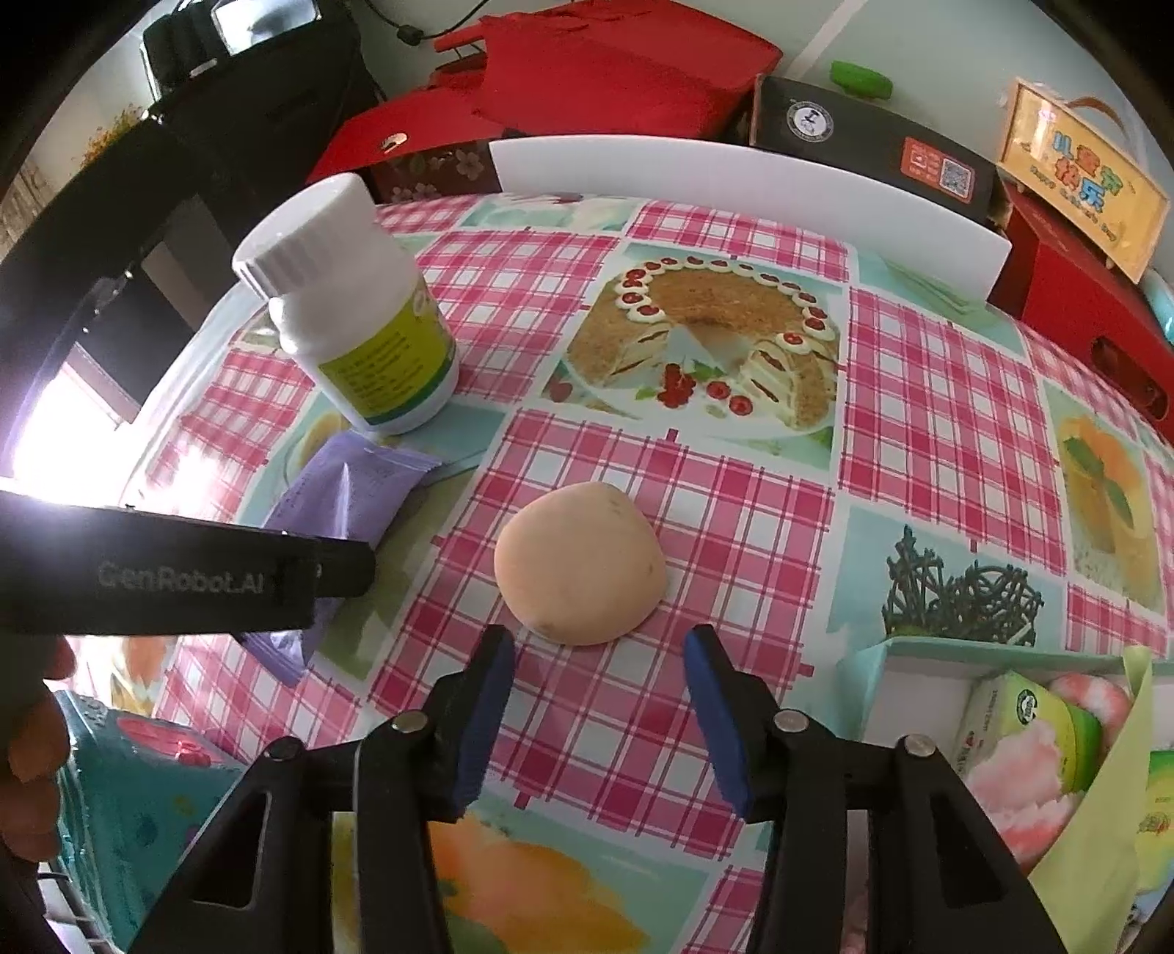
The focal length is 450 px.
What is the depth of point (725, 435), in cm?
15.5
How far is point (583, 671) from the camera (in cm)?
12.7
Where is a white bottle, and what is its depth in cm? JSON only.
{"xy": [352, 310], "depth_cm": 11.9}
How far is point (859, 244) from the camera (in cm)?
22.9
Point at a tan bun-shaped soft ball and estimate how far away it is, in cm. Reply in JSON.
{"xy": [580, 574], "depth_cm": 12.3}
